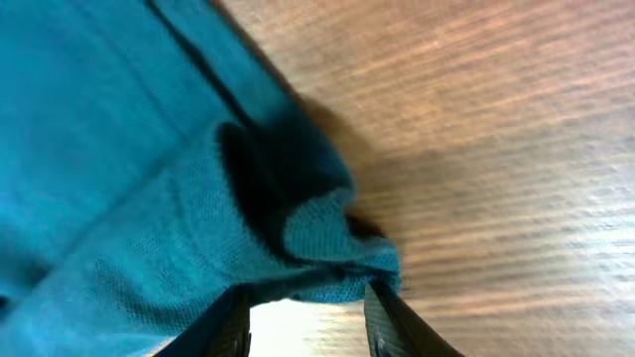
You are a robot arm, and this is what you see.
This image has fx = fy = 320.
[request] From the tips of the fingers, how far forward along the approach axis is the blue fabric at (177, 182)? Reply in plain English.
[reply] The remaining forward travel before the fingers are even with the blue fabric is 14 mm.
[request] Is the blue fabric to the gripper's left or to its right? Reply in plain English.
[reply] Relative to my fingers, the blue fabric is on my left.
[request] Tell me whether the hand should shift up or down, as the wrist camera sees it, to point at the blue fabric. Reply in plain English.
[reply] Aiming the end effector at the blue fabric requires, in the camera image, a move up.
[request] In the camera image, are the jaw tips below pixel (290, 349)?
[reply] No.
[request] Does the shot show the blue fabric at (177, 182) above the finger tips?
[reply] Yes.
